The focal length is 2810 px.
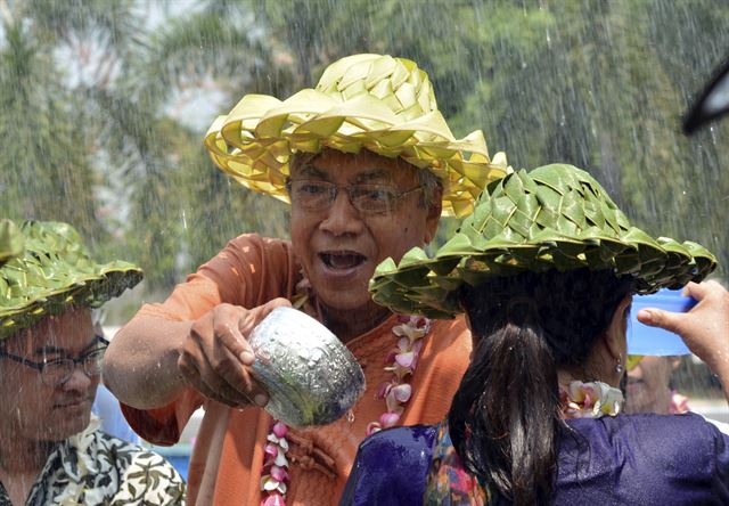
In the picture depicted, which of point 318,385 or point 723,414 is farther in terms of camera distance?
point 723,414

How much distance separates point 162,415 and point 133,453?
58.9 inches

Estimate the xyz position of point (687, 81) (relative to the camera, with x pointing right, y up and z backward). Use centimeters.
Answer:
(211, 112, -1839)

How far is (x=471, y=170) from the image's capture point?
6664 mm

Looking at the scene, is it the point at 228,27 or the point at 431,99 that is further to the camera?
the point at 228,27

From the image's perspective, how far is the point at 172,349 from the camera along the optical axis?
5.80 meters

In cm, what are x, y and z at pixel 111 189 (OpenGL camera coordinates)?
(-205, 51, -2275)

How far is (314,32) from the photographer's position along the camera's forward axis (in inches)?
818

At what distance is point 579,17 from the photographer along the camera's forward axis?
754 inches

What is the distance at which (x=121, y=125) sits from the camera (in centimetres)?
2230

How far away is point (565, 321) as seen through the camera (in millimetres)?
4871

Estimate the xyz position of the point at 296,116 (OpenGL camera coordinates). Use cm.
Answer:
(-15, 31, -639)

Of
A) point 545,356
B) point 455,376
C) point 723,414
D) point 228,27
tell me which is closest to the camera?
point 545,356

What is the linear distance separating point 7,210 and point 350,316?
14.9 meters

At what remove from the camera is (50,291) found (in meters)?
7.40

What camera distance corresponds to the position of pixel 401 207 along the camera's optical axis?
21.6 ft

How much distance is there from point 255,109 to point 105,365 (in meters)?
0.74

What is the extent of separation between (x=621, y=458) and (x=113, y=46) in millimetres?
18093

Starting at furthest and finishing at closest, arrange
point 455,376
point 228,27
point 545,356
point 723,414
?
point 228,27
point 723,414
point 455,376
point 545,356

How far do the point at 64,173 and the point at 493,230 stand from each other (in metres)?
17.7

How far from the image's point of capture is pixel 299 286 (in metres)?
6.85

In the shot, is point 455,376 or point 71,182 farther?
point 71,182

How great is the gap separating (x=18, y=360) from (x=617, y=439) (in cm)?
330
